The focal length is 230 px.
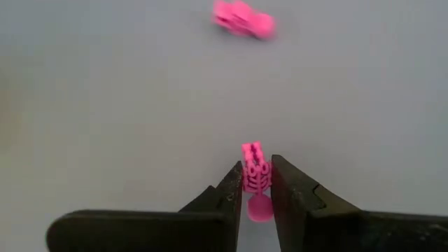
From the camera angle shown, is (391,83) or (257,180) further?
(391,83)

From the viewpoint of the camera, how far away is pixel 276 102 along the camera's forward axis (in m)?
0.129

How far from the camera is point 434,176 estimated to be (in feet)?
0.367

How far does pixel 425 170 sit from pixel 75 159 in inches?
7.32

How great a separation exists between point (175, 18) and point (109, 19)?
46 millimetres

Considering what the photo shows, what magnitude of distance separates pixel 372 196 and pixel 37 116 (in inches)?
7.62

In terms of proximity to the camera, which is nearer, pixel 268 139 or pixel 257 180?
pixel 257 180

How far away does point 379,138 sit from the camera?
11.9cm

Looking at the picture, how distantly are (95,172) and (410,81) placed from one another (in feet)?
0.602

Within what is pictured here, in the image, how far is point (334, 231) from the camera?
0.045 meters

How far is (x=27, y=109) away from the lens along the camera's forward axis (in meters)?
0.138

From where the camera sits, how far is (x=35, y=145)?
131 millimetres

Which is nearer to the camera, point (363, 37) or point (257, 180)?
point (257, 180)

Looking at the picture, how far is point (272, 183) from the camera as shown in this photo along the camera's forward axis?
0.087 meters

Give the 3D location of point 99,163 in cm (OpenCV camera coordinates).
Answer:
(-7.0, 2.0, 12.5)

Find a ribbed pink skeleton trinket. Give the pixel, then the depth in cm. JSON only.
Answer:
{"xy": [255, 175], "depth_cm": 9.6}

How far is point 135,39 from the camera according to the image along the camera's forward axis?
0.485ft

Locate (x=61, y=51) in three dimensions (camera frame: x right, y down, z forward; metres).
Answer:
(-0.110, -0.051, 0.149)
